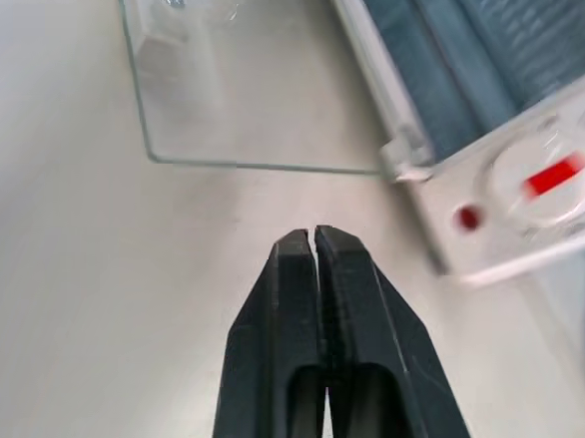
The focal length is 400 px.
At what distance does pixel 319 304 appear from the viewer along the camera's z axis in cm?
6.8

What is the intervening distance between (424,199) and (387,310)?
0.17 m

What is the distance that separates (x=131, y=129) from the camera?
165mm

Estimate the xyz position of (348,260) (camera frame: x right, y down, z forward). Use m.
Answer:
(0.011, 0.008, 0.074)

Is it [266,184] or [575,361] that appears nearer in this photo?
[266,184]

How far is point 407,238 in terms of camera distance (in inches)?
8.98

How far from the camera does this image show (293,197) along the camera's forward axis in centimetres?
19.7

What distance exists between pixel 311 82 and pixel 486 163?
0.12m

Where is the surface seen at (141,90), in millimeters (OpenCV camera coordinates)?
(-68, -58, 176)

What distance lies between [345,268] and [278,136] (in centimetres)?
15.1

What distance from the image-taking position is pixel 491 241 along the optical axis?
191mm

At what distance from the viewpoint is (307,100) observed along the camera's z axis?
24.0cm

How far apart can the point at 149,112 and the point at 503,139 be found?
16.4 centimetres

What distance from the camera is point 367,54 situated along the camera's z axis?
239mm

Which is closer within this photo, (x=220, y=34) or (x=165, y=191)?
(x=165, y=191)

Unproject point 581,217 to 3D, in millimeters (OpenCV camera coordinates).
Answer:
(119, -1, 160)

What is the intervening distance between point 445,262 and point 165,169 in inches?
6.10

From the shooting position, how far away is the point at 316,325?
0.06m

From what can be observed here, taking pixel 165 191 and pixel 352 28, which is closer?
pixel 165 191

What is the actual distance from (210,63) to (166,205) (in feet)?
0.30

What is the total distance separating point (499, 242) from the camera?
188 mm
